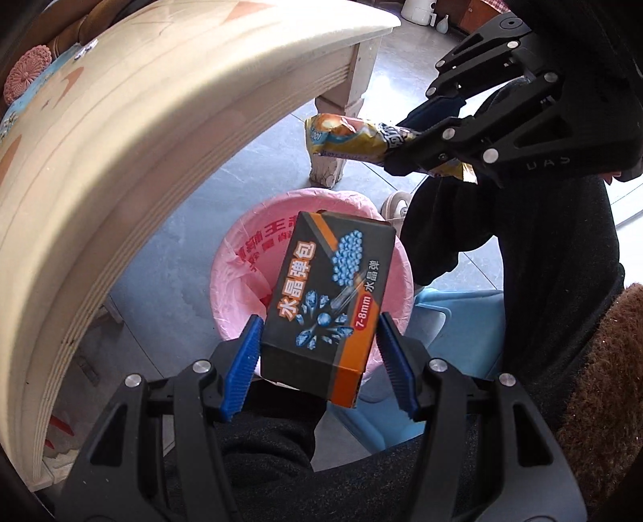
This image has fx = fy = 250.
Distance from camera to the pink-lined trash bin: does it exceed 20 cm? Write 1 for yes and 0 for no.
1

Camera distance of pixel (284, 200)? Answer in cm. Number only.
32.1

